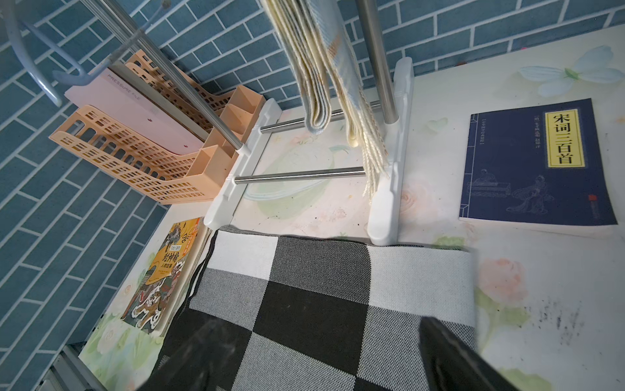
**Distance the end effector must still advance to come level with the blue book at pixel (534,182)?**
About 19.6 cm.

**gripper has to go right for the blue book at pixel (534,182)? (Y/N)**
Y

